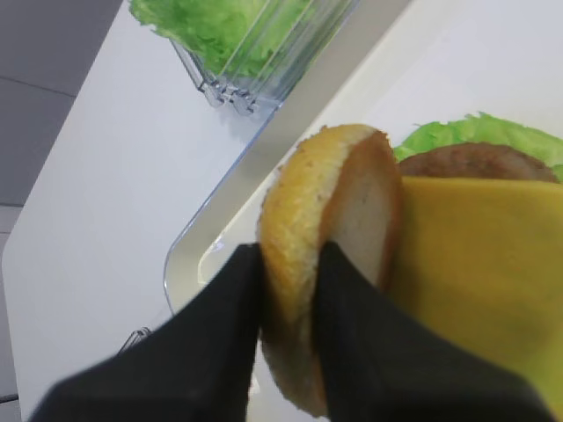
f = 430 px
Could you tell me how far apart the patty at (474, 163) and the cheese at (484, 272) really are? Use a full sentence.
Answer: The patty at (474, 163) and the cheese at (484, 272) sit about 39 millimetres from each other.
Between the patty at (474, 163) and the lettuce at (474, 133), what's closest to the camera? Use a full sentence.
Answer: Depth-wise, of the patty at (474, 163) and the lettuce at (474, 133), the nearer is the patty.
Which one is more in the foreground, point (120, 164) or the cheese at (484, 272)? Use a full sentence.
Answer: Comparing point (120, 164) with the cheese at (484, 272), the nearer to the camera is the cheese at (484, 272).
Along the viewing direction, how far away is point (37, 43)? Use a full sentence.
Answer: Relative to the camera, point (37, 43) sits at a depth of 849 millimetres.
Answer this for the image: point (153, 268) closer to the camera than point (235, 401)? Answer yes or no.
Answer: no
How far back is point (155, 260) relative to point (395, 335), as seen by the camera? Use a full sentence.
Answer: The depth of point (155, 260) minus the depth of point (395, 335) comes out to 332 millimetres.
